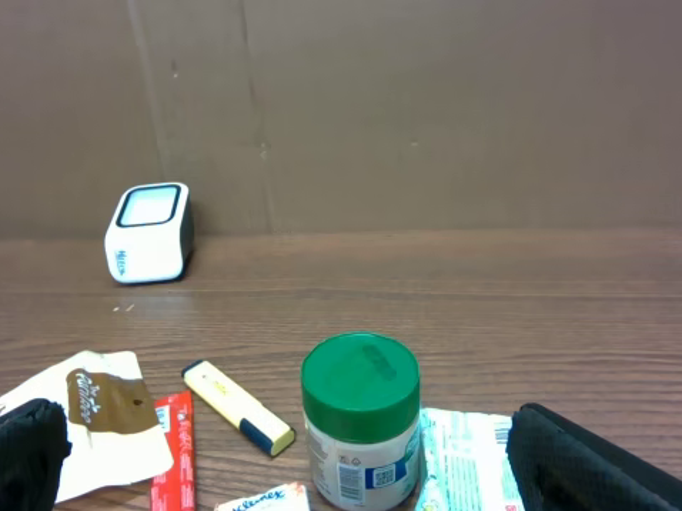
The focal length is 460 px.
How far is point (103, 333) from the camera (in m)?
0.47
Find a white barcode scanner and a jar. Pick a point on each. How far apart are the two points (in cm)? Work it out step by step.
White barcode scanner: at (149, 233), depth: about 53.2 cm
Jar: at (358, 371), depth: about 25.1 cm
Offset in the image plane: about 21.8 cm
Depth offset = 53.2 - 25.1 = 28.1 cm
Distance = sqrt(offset in the image plane^2 + depth offset^2) = sqrt(21.8^2 + 28.1^2) = 35.6 cm
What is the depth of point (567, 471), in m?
0.07
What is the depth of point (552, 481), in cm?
8.0
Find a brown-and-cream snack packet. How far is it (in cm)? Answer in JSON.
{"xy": [96, 384], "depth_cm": 35.3}
